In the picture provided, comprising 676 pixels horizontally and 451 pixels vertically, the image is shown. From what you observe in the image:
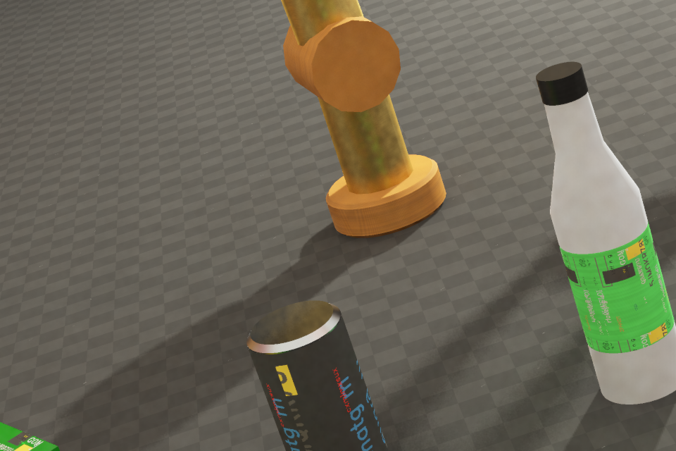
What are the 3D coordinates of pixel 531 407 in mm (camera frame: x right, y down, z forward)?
(134, 126, 1218)

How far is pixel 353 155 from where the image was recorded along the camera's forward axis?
1573 millimetres

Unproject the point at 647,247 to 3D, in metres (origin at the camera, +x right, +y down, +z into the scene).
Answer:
(0.202, 0.014, 1.147)

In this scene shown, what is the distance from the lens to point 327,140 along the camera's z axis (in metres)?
1.86

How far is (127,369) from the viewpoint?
148.5cm

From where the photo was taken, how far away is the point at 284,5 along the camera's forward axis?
153.8 centimetres

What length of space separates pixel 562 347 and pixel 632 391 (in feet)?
0.38

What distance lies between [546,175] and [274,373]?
51.6cm

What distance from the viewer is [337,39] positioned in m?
1.51

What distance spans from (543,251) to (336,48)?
0.834ft

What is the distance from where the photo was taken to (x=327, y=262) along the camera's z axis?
5.127 ft

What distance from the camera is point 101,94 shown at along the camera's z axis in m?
2.31

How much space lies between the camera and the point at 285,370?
114.5cm

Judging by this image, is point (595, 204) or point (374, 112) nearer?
point (595, 204)

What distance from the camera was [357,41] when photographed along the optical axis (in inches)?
59.89

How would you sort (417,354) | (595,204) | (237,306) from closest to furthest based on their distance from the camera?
(595,204), (417,354), (237,306)

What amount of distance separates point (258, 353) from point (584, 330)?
0.724ft

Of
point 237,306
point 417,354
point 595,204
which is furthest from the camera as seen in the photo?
point 237,306

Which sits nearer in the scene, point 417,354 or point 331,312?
point 331,312

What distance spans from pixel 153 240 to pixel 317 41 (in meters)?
0.34

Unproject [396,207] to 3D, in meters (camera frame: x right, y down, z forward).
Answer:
(0.052, -0.016, 1.566)

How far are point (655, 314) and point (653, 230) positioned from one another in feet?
0.88
